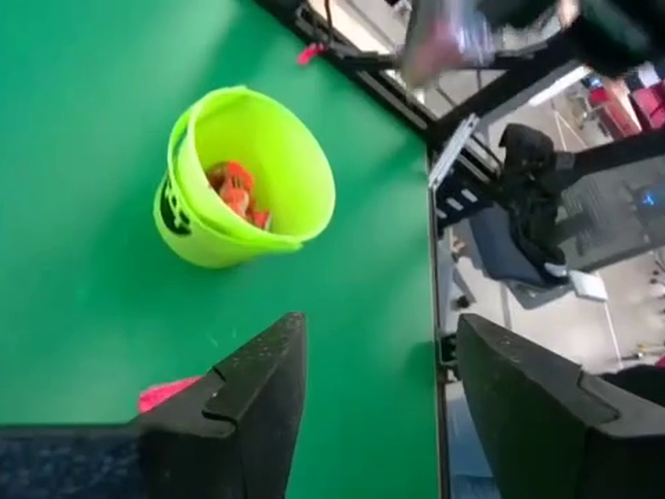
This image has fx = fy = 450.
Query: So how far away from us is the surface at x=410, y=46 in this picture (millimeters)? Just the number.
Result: 196
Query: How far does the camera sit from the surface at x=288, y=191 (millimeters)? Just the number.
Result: 468
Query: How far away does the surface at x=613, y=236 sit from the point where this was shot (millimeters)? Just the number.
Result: 1700
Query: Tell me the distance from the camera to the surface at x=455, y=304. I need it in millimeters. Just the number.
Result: 2247
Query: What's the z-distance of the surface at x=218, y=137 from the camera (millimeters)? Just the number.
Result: 434
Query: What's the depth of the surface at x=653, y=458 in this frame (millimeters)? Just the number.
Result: 47
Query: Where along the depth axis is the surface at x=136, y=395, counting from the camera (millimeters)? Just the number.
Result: 355
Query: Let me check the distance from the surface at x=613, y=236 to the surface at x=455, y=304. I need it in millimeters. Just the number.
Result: 791
